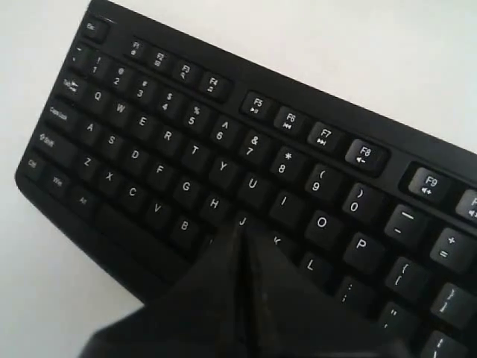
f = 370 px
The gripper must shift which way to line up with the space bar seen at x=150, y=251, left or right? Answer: left
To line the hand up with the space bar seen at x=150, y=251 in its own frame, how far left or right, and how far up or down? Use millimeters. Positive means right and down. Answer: (-50, 44)
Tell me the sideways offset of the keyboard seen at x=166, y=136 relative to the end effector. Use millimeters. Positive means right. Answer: -41
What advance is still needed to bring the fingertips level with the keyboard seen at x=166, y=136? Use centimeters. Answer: 9.9
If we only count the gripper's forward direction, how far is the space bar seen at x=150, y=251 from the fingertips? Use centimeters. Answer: 7.5
